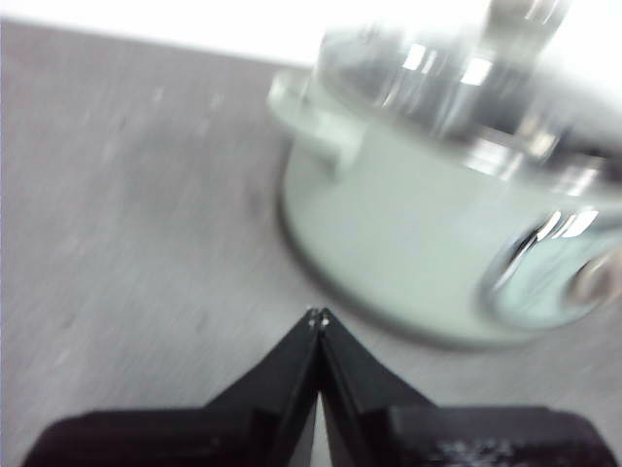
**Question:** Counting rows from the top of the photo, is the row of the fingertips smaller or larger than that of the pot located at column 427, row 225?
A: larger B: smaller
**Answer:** A: larger

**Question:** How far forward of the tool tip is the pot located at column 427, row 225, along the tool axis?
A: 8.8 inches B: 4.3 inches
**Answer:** B: 4.3 inches

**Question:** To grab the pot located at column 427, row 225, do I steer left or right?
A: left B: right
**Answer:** B: right

